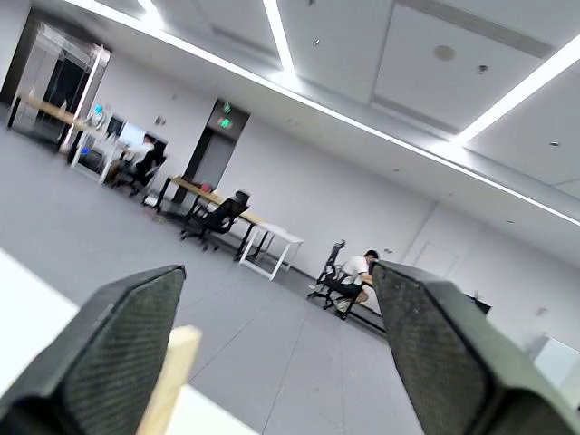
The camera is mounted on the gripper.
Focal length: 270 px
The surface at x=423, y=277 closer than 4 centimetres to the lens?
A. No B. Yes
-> A. No
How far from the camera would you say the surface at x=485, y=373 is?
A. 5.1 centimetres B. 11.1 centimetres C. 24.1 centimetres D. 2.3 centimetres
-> A. 5.1 centimetres
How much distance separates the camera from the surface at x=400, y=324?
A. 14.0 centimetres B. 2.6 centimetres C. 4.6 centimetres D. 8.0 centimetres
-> D. 8.0 centimetres
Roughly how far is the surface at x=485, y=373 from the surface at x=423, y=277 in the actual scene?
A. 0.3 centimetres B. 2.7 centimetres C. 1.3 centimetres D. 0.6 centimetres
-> B. 2.7 centimetres
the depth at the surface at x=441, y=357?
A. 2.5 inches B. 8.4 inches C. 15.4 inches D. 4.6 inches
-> A. 2.5 inches
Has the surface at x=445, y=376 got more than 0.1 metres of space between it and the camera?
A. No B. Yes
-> A. No
